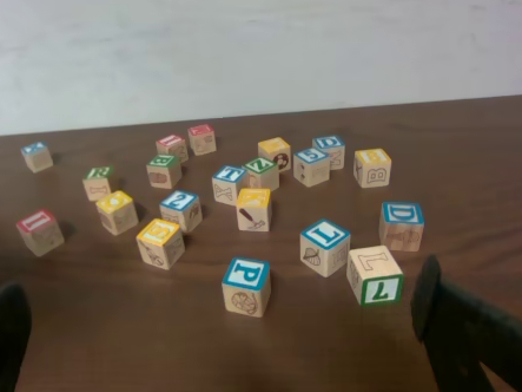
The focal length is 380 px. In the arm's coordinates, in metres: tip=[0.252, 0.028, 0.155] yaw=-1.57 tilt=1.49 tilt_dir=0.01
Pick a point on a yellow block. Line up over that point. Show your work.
Yellow block: pixel (117, 198)
Spot straight below the gripper: below the picture
Error right in the picture: about -0.126 m
Error up in the picture: about 0.268 m
Picture right, in the arm's axes = (cos(yaw), sin(yaw)) = (cos(-1.57), sin(-1.57)) = (0.001, -1.000)
Picture up, in the arm's axes = (-sin(yaw), cos(yaw)) = (1.000, 0.001)
Move = error right * picture right + error up * picture up = -0.126 * (0.001, -1.000) + 0.268 * (1.000, 0.001) = (0.268, 0.126) m
Target = tip + move = (0.252, 0.028) + (0.268, 0.126) = (0.520, 0.154) m
Distance to move = sqrt(0.268^2 + 0.126^2) = 0.296 m
Lined up already (within 0.02 m)? 0.296 >= 0.02, so no
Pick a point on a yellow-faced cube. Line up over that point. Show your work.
Yellow-faced cube: pixel (160, 237)
Spot straight below the gripper: below the picture
Error right in the picture: about -0.071 m
Error up in the picture: about 0.201 m
Picture right, in the arm's axes = (cos(yaw), sin(yaw)) = (cos(-1.57), sin(-1.57)) = (0.001, -1.000)
Picture up, in the arm's axes = (-sin(yaw), cos(yaw)) = (1.000, 0.001)
Move = error right * picture right + error up * picture up = -0.071 * (0.001, -1.000) + 0.201 * (1.000, 0.001) = (0.201, 0.071) m
Target = tip + move = (0.252, 0.028) + (0.201, 0.071) = (0.453, 0.099) m
Distance to move = sqrt(0.201^2 + 0.071^2) = 0.213 m
Lined up already (within 0.02 m)? 0.213 >= 0.02, so no
